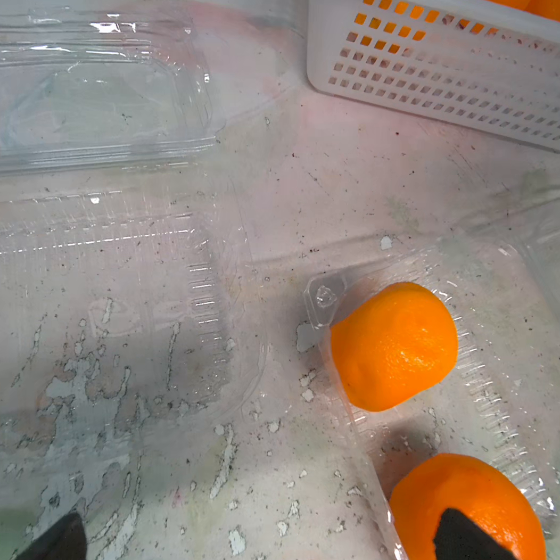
In the image, to point at the container at column 61, row 87, up or down for the end effector?
Answer: Up.
Figure out whether the container at column 61, row 87 lies left or right of the hand.
Answer: Left.
Give me the in-plane correction for aiming the gripper at the white basket at column 412, row 47. I need it in inches.
Answer: Right by 4.3 inches, up by 5.1 inches.
State the lateral offset of the orange at column 395, row 342 with respect to the gripper tips. I need it in inches.
Answer: Right by 2.7 inches.
Along the tool's pointing axis, how far past the tip is the white basket at column 412, row 47? I need it in inches.
Answer: 9.8 inches.
How far is the container at column 61, row 87 in front of your fingers, counting only the gripper's forward direction? I need it in inches.
Answer: 9.9 inches.
From the fingertips, how far forward (along the gripper axis) is the orange at column 395, row 342? I need it in inches.
Answer: 3.8 inches.
